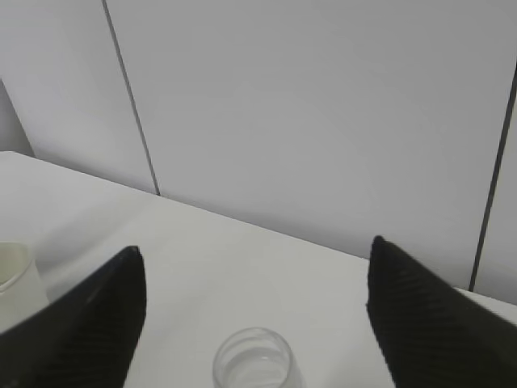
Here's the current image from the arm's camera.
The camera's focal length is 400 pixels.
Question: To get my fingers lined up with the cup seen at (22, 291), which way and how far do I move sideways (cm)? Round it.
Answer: Around 19 cm left.

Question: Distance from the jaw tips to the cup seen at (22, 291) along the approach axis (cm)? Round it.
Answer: 17 cm from the fingertips.

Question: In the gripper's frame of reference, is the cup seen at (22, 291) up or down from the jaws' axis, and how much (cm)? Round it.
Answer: Go 15 cm down.

